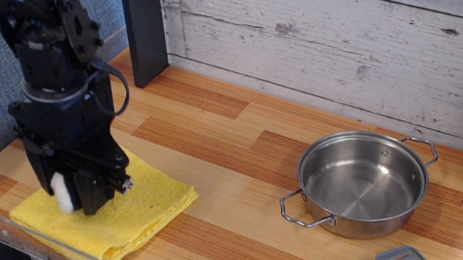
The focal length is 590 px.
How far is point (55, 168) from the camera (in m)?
0.443
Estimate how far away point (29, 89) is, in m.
0.363
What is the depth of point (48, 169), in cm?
43.7
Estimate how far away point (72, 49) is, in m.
0.343
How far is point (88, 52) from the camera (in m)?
0.361
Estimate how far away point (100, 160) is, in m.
0.391
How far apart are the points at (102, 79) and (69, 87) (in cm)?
3.4
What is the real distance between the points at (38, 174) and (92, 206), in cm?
5.0
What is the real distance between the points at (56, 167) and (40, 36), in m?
0.126
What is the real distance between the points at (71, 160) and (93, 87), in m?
0.061
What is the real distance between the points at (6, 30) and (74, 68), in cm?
4.3
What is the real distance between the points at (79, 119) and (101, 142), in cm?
2.2
